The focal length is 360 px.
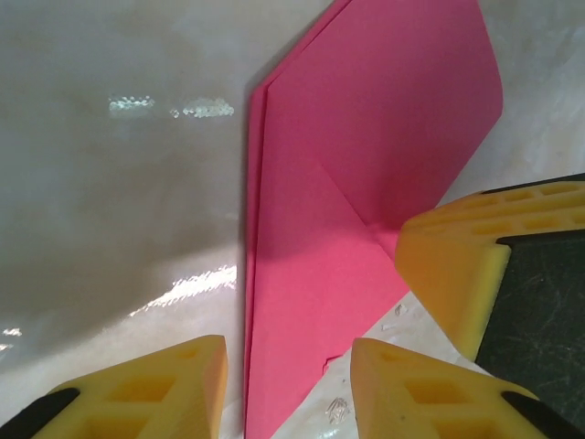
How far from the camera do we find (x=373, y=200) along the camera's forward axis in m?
0.14

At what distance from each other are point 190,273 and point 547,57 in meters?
0.21

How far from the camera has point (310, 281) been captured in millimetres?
135

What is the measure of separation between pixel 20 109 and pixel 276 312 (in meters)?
0.10

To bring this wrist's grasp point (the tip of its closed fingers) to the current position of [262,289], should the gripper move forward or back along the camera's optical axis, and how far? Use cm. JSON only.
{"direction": "forward", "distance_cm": 3.0}

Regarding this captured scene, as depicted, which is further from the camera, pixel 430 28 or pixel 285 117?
pixel 430 28

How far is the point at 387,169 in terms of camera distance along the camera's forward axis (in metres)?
0.14

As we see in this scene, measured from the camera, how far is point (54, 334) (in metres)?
0.09

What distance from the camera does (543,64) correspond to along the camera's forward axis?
183 millimetres

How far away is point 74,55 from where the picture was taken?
7.9 centimetres

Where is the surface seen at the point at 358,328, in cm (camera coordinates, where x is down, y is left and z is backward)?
(4.8, -3.2, -16.1)

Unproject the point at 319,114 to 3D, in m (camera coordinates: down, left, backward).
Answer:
(-0.035, -0.011, -0.117)

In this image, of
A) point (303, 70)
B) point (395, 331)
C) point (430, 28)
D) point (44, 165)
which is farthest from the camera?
point (395, 331)

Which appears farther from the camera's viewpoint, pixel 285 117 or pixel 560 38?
pixel 560 38

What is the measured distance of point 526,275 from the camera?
0.08 metres

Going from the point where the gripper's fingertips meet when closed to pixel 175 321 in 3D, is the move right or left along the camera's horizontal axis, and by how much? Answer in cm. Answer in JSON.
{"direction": "left", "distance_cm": 3.5}

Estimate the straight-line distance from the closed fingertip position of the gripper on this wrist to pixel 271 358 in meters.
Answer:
0.05

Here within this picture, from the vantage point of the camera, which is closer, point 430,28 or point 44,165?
point 44,165

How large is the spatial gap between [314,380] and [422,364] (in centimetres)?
9.1

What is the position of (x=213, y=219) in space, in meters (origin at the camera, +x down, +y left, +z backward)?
(-0.001, 0.022, -0.108)

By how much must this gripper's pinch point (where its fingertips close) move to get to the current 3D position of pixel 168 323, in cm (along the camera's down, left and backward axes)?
(-0.3, 3.7, -1.7)

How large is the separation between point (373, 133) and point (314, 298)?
66 millimetres

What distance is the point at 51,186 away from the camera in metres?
0.08

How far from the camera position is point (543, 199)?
10.5 centimetres

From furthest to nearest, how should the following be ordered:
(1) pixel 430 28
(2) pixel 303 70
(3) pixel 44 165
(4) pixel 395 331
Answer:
(4) pixel 395 331
(1) pixel 430 28
(2) pixel 303 70
(3) pixel 44 165

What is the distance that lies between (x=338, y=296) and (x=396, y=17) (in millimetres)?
105

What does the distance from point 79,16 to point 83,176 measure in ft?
0.12
